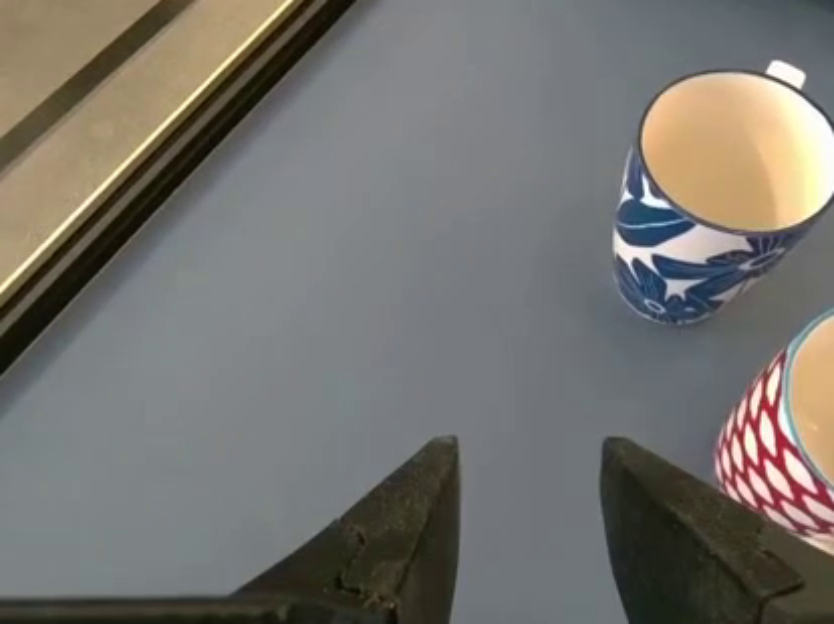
Input: For a grab at the centre of this view, which way would the grab be too far relative to the blue-patterned mug, right or left?
Output: left
Input: If the photo were rotated 180 degrees, which side would the blue-patterned mug end up on, right or left?
Output: left
